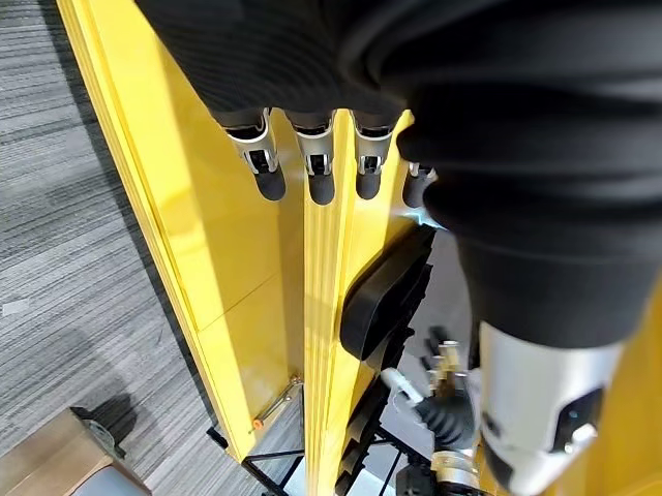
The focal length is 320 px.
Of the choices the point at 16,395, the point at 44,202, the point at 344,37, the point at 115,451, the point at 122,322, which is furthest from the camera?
the point at 115,451

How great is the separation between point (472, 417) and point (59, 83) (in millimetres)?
706

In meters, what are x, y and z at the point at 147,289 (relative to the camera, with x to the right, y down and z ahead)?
(-0.452, 0.052, 0.772)

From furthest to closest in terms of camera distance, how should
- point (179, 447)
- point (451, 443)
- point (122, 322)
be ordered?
point (179, 447) > point (122, 322) > point (451, 443)

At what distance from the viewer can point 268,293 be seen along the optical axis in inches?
34.93

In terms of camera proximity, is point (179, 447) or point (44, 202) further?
point (179, 447)

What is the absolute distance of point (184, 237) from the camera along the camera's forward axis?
0.578 metres

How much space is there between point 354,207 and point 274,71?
0.218 m

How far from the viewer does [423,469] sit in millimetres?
328

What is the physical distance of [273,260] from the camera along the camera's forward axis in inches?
33.14

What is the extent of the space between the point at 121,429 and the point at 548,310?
111.4 centimetres

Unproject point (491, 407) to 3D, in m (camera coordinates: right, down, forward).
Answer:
(0.038, 0.035, 0.082)

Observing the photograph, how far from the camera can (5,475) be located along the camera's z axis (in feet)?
2.024

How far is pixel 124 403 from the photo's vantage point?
853mm

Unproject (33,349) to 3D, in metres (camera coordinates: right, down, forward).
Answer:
(-0.577, 0.155, 0.617)

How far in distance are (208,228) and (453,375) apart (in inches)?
19.34

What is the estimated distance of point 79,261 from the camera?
62.2 centimetres

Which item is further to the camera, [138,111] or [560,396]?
[138,111]

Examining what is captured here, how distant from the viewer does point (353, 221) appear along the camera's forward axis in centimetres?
30.5

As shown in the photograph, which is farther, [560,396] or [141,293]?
[141,293]

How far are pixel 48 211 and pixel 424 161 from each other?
0.701 m

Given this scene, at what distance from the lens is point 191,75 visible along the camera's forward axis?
0.272 ft

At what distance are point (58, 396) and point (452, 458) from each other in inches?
31.73
